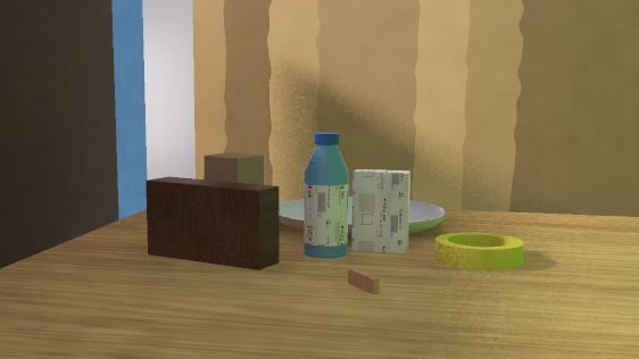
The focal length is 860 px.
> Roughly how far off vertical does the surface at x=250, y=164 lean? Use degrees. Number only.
0
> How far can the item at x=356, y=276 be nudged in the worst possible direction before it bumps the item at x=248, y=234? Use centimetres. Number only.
11
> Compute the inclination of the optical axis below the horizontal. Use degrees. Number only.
7
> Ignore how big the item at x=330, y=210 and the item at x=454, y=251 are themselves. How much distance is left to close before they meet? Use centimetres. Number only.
11
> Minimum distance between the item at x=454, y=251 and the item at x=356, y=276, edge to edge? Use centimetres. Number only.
14
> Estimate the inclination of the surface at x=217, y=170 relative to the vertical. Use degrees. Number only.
0
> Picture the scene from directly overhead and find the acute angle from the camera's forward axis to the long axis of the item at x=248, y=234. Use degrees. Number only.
61
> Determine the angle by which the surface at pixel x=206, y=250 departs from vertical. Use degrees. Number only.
0
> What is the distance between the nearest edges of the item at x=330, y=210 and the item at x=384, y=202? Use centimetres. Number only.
1
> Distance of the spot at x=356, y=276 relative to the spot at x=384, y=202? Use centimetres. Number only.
18
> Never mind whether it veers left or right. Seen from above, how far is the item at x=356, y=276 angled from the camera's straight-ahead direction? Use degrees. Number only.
28
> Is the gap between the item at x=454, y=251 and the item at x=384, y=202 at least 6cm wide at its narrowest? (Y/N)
N
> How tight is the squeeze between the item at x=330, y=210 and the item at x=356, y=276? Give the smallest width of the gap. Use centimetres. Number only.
12
